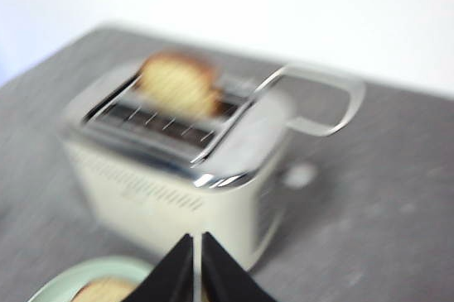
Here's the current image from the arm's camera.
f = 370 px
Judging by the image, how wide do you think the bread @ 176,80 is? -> approx. 96 mm
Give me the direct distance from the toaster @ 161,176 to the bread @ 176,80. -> approx. 121 mm
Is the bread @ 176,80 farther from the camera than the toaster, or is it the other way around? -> the bread
